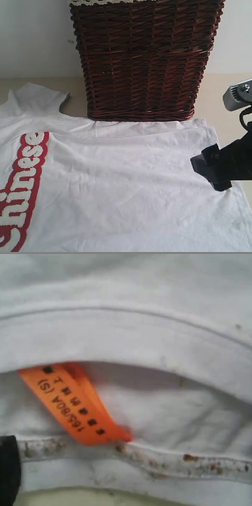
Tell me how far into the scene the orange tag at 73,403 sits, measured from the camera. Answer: Roughly 10.8 centimeters from the viewpoint.
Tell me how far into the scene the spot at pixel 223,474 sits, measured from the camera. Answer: Roughly 12.0 centimeters from the viewpoint.
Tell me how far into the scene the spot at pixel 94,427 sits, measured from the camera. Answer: Roughly 11.1 centimeters from the viewpoint.
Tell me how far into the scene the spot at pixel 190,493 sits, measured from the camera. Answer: Roughly 12.3 centimeters from the viewpoint.
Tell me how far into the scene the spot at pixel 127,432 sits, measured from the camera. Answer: Roughly 11.7 centimeters from the viewpoint.
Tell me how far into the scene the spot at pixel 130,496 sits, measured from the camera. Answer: Roughly 13.6 centimeters from the viewpoint.
